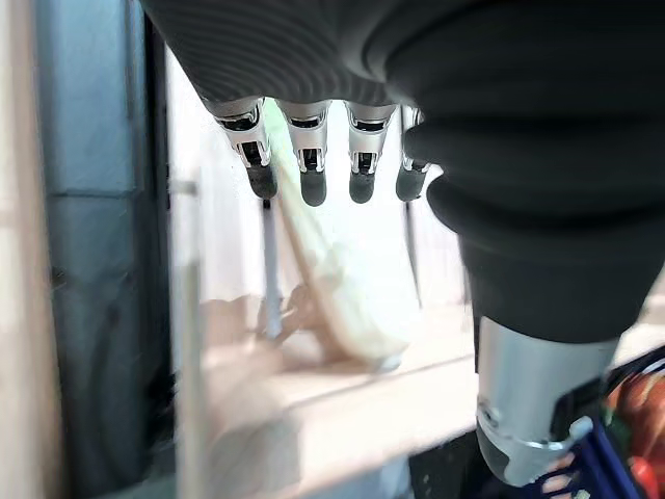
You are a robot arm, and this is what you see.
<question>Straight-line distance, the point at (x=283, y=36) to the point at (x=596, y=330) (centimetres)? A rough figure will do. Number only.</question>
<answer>8</answer>
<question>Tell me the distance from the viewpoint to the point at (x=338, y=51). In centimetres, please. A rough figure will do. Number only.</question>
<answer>6</answer>
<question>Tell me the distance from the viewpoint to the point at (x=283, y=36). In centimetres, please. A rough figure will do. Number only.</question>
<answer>7</answer>
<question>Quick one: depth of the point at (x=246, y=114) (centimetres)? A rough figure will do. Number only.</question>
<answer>12</answer>
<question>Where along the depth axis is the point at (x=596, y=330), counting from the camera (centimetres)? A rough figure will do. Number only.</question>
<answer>6</answer>
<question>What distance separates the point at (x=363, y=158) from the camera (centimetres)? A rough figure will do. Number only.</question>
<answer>16</answer>
